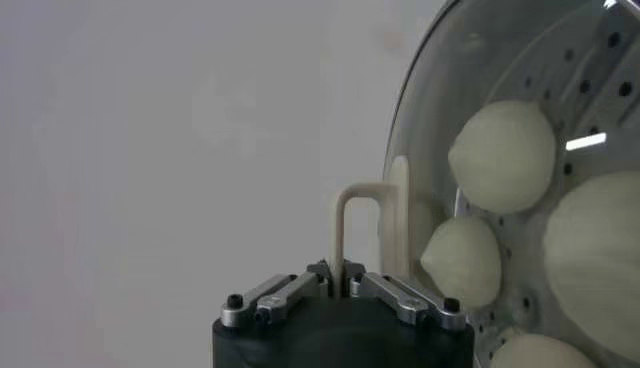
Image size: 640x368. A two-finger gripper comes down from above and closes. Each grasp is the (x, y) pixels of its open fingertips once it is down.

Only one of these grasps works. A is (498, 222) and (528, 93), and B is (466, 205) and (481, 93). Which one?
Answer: A

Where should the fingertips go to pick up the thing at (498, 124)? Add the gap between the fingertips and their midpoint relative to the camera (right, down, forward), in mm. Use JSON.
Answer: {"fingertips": [[491, 217], [514, 92]], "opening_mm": 89, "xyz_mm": [128, -19, 231]}

